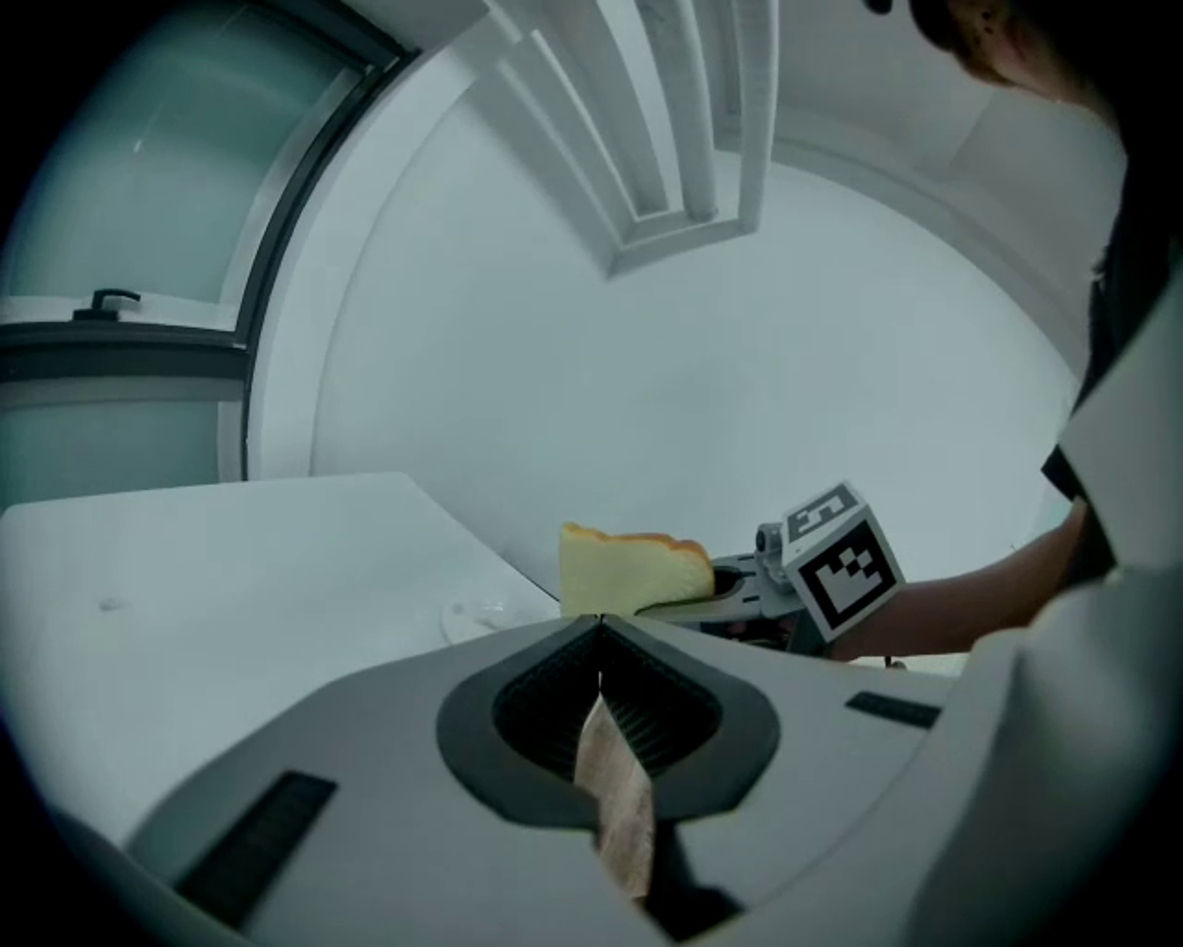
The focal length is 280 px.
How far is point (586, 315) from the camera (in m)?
1.09
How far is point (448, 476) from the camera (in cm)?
86.6
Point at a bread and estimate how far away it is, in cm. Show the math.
Position in the image: (631, 574)
Edges: (561, 569), (712, 569)
Span in the image = 712 - 561 = 151 px
Physical span ≈ 12.4 cm
Depth = focal length × physical span / span in the image = 280 × 12.4 / 151 = 23.0 cm
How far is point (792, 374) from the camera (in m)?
0.85
